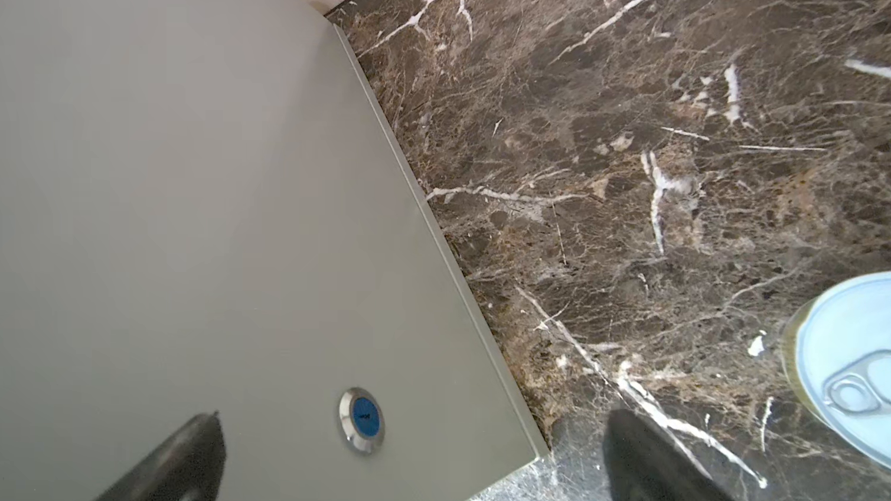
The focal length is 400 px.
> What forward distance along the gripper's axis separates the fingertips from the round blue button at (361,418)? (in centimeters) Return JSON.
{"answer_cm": 5}
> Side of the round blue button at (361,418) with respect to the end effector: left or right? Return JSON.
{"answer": "left"}
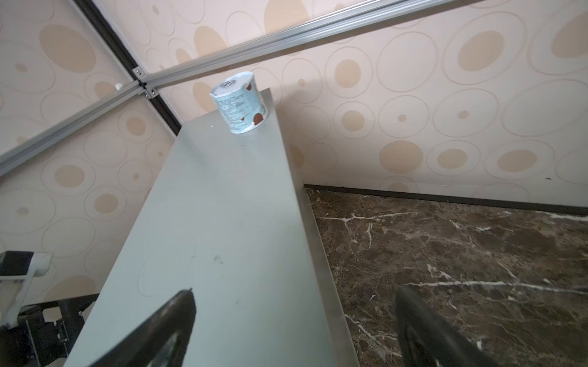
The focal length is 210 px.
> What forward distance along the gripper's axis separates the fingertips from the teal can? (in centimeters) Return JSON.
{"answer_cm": 27}
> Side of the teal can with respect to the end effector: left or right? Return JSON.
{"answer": "left"}
